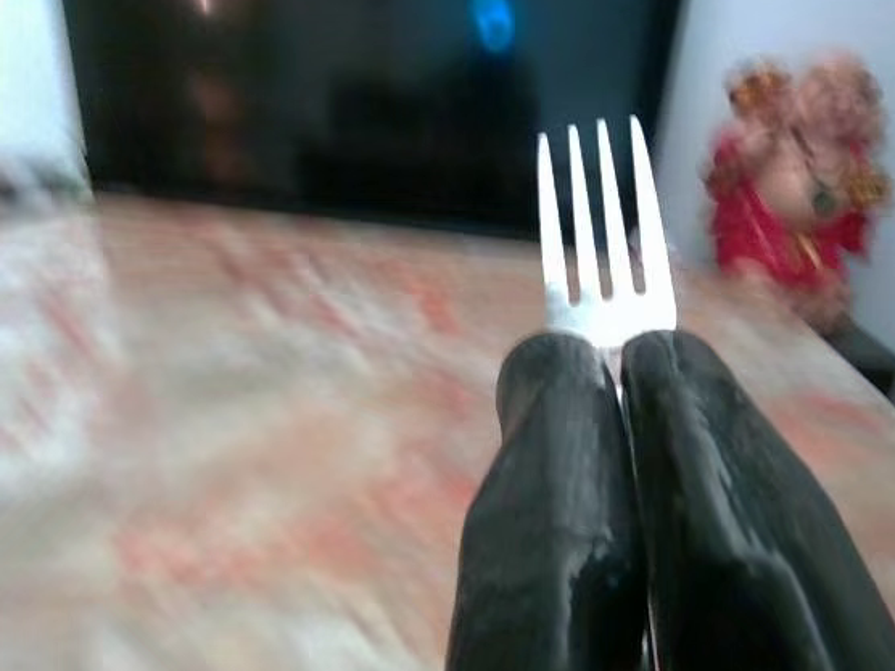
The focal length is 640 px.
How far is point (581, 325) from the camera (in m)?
0.109
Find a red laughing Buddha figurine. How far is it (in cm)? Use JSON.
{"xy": [799, 147], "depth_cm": 80.1}
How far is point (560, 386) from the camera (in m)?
0.075
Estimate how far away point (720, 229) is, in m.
0.874
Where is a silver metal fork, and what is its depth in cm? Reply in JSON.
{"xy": [606, 322], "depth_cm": 10.8}
